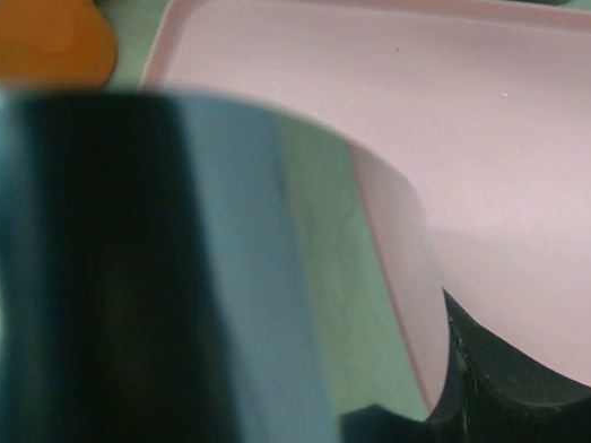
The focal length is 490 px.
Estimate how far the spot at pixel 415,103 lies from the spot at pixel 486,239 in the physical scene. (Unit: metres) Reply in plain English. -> The estimated distance from the spot at pixel 415,103 to the spot at pixel 486,239 is 0.089m.
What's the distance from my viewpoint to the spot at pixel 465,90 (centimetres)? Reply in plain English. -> Measured from the camera, the spot at pixel 465,90 is 27.4cm away.
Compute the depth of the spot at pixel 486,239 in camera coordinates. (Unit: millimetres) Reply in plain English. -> The spot at pixel 486,239 has a depth from the camera of 247mm.
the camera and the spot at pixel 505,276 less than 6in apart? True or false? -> False.
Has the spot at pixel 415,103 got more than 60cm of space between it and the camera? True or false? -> False.
